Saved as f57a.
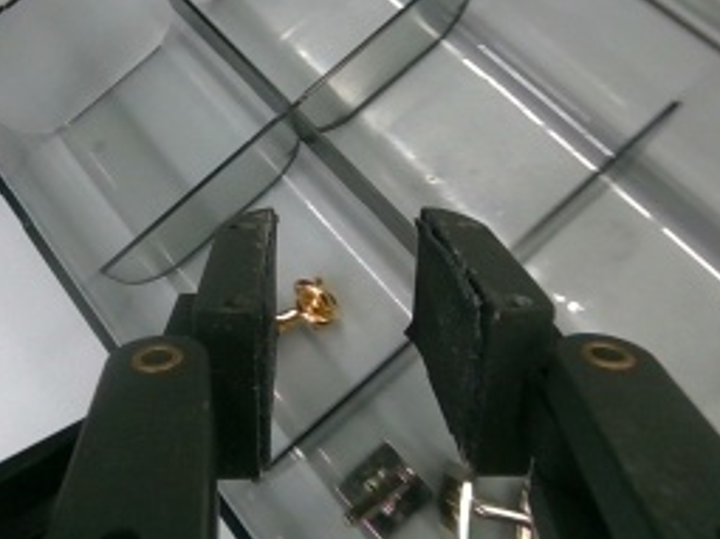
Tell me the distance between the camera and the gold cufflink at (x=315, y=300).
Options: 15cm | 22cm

15cm

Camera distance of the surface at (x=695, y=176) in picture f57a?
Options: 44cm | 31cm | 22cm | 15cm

15cm

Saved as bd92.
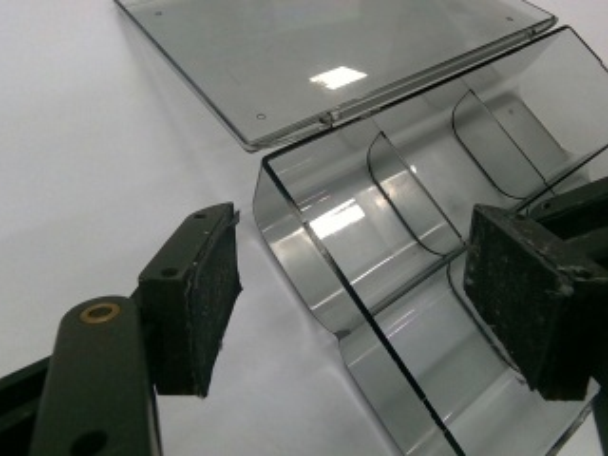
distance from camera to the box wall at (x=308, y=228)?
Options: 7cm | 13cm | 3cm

13cm

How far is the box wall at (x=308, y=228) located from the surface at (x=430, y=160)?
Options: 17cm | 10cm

10cm

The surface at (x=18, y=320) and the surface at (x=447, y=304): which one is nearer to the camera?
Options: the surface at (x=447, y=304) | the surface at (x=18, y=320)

the surface at (x=18, y=320)

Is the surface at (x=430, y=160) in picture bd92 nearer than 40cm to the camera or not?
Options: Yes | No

Yes

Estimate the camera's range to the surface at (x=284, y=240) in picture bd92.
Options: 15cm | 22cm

15cm

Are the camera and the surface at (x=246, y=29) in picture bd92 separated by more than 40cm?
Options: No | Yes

No

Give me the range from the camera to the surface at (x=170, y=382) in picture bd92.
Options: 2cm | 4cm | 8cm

8cm

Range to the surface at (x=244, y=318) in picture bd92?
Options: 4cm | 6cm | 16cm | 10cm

16cm

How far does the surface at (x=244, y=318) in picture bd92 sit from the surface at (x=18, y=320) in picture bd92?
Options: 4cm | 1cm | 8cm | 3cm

8cm

